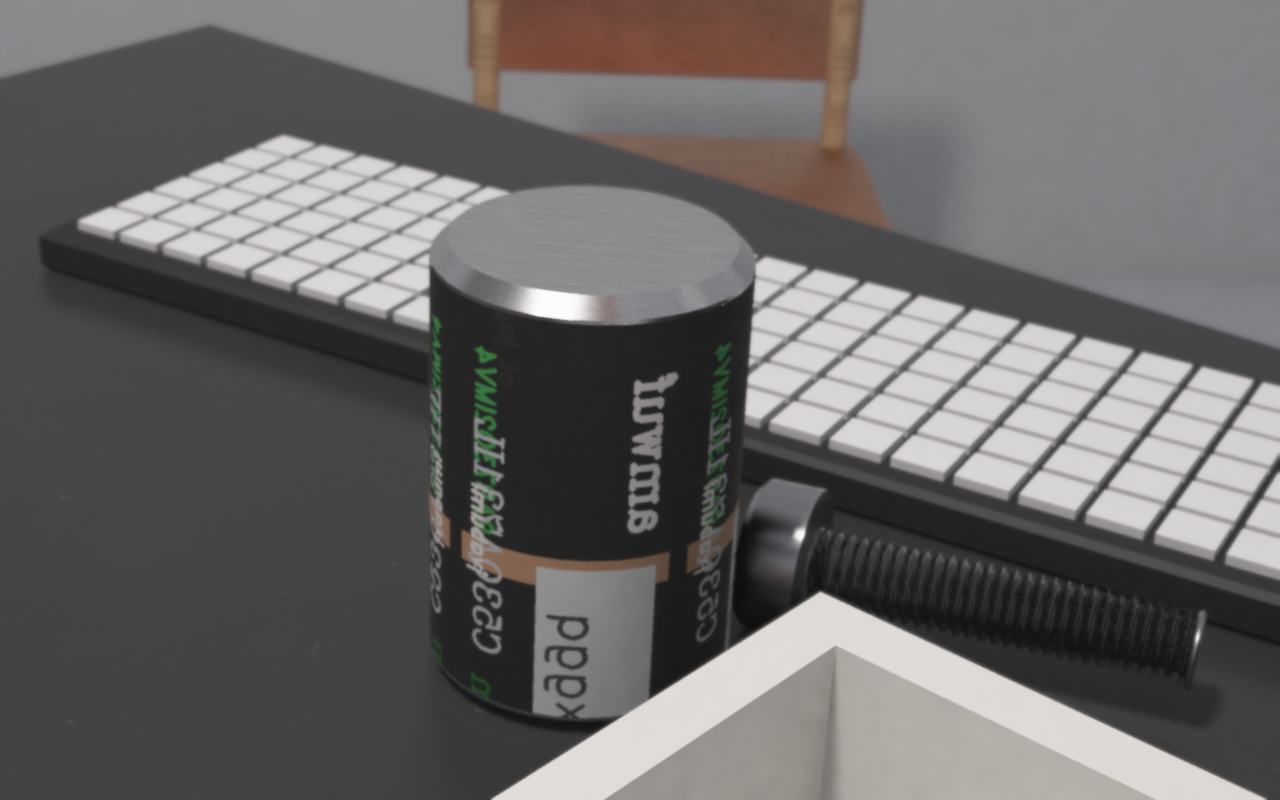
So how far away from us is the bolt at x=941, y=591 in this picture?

49.6 cm

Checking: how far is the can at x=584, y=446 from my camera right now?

44.3 cm

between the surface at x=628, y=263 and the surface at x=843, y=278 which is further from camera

The surface at x=843, y=278

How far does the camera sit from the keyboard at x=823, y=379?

61.6 cm

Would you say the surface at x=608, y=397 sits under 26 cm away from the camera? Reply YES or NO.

NO

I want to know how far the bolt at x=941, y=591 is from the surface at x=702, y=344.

9.9 cm

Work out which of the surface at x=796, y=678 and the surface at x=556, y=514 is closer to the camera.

The surface at x=796, y=678

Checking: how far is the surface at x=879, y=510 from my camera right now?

57.0 cm

